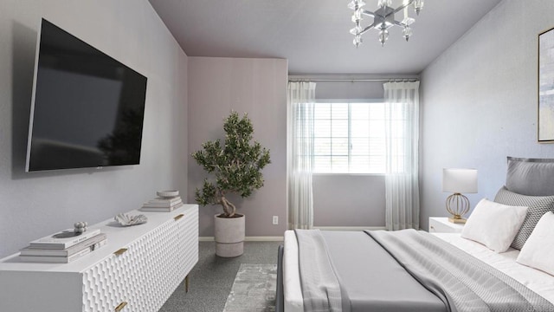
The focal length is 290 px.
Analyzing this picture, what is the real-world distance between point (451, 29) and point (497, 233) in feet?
7.92

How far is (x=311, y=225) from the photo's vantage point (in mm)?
4762

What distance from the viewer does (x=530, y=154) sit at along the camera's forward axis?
8.34 ft

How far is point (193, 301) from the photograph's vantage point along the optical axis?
250cm

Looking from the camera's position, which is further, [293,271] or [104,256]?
[293,271]

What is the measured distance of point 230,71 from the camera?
4.30 m

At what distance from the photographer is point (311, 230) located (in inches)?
104

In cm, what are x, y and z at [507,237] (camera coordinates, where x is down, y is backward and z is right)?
(58, -210, 166)

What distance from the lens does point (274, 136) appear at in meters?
4.31

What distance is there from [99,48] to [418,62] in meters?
4.18

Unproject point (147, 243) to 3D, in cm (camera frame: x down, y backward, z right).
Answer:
(55, -182, -80)

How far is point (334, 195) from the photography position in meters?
4.93

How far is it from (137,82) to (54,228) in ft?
4.03

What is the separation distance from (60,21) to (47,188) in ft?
3.11

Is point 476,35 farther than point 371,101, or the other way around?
point 371,101

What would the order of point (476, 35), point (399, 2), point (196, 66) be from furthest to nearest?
1. point (196, 66)
2. point (476, 35)
3. point (399, 2)

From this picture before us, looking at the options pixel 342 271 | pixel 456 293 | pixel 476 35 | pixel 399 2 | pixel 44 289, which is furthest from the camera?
pixel 476 35

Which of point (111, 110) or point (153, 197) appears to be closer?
point (111, 110)

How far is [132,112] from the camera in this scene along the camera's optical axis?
2305 millimetres

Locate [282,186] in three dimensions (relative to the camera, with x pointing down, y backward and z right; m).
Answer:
(0.45, -4.31, 0.08)

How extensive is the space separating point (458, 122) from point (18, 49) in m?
4.26

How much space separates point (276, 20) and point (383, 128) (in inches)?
106

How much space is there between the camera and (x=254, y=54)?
4.14 m
